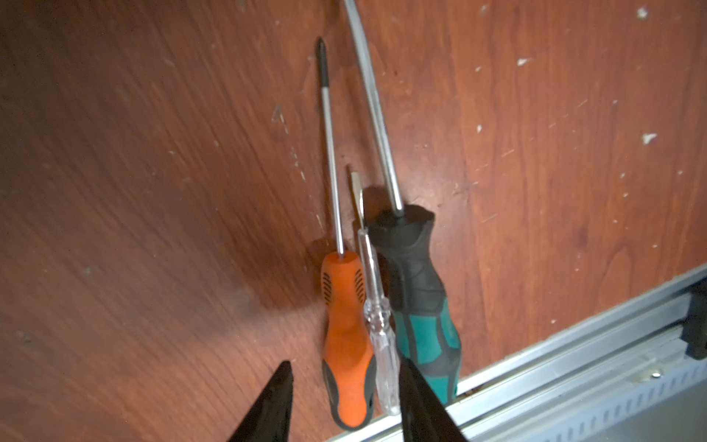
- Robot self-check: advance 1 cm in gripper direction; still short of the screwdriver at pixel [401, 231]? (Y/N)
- Y
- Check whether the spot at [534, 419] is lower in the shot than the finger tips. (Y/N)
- Y.
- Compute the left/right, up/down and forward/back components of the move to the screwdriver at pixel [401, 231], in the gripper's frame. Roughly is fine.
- Move 2 cm right, 4 cm up and 2 cm forward.
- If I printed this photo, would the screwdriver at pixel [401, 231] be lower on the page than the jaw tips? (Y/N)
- N.
